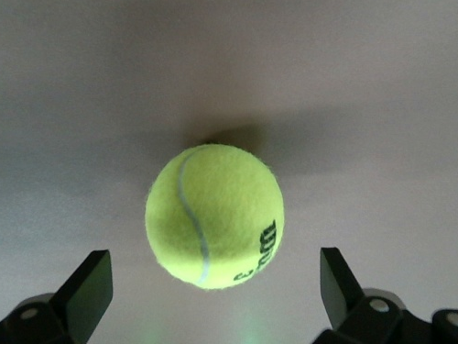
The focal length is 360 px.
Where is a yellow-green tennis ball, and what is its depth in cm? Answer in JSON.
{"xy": [215, 205], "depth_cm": 13.5}
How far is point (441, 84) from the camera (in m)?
0.17
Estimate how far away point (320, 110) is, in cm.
17.2
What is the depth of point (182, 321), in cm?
29.3
